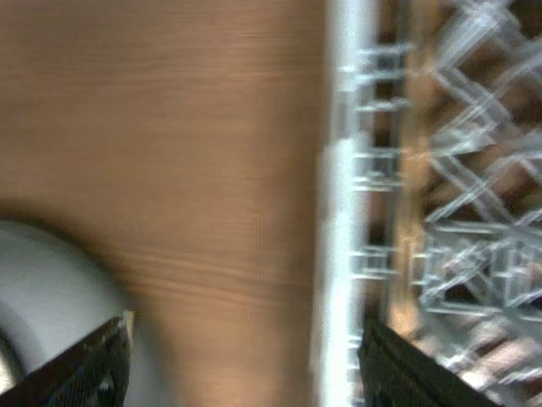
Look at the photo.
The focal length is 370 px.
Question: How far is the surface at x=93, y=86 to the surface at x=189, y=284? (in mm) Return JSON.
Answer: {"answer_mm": 188}

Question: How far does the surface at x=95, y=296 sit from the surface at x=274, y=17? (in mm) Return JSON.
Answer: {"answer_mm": 276}

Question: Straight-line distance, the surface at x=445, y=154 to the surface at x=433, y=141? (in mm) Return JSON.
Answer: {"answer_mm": 12}

